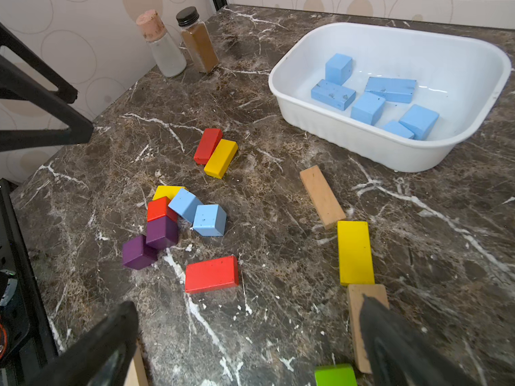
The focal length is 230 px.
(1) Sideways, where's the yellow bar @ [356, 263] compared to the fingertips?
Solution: 4.1 in to the right
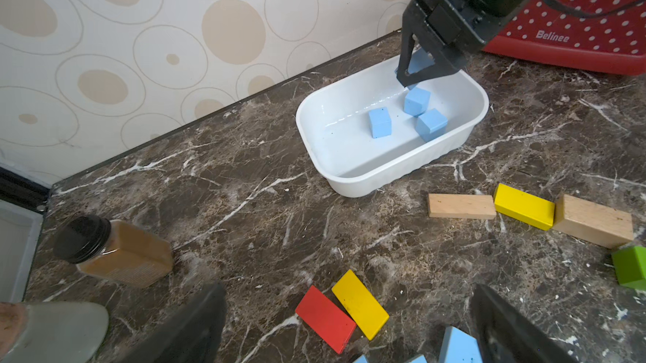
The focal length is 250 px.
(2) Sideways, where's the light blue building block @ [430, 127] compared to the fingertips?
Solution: 4.5 in to the right
